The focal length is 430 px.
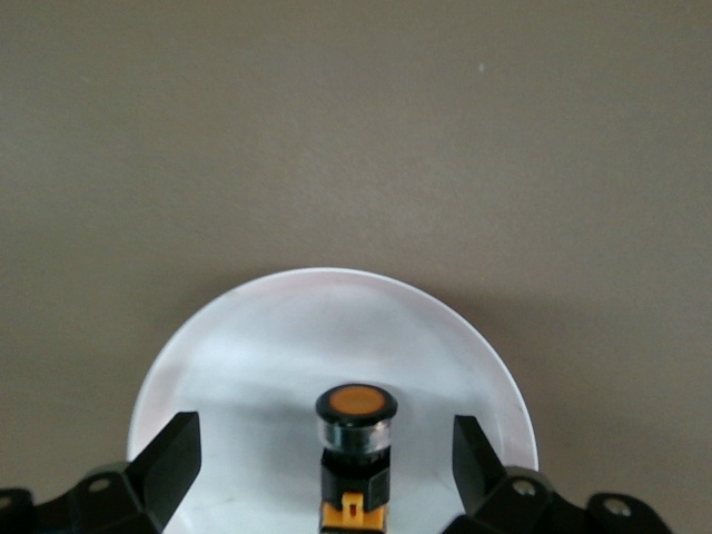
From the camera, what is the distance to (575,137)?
197 millimetres

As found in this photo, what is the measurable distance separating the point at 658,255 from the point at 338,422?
16.3 cm

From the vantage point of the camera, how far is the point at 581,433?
20.3 cm

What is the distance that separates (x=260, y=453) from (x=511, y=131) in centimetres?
19.4

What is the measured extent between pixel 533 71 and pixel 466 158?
5.0 cm

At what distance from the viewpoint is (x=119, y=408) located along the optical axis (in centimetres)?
21.9

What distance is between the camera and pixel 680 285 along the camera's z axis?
0.644ft

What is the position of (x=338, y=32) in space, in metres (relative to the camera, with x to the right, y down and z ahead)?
(-0.009, -0.112, 0.203)

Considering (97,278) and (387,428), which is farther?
(97,278)

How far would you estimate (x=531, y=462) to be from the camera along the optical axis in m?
0.187

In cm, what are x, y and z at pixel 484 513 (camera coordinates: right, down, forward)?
(2.8, 5.4, 9.5)

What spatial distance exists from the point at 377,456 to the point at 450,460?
0.047 m

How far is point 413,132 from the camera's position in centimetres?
20.2

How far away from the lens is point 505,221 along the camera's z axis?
0.201 metres

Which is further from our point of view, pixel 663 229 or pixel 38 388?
pixel 38 388

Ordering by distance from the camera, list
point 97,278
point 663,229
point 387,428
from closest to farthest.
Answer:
point 387,428 → point 663,229 → point 97,278

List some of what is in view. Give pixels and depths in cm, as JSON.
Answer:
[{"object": "switch", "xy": [353, 445], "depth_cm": 16.8}, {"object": "plate", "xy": [246, 345], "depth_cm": 20.4}]

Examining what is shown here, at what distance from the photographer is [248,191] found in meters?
0.209
